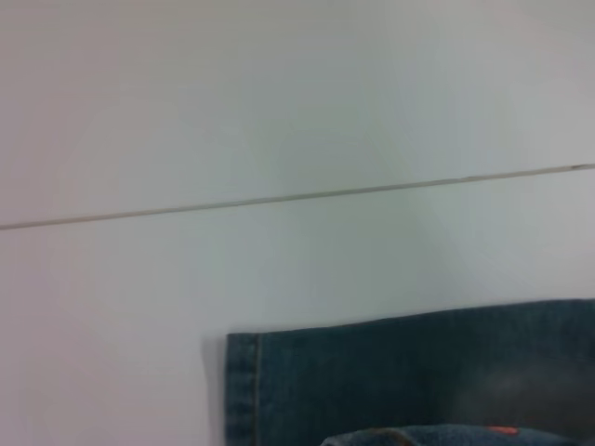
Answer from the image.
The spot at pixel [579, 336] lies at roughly 36.0 centimeters from the camera.
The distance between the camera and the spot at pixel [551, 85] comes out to 54.6 centimeters.
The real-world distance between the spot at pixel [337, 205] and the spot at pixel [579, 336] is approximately 17.4 centimeters.
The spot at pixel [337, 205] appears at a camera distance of 39.3 centimeters.
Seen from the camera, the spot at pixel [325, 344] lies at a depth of 32.2 centimeters.
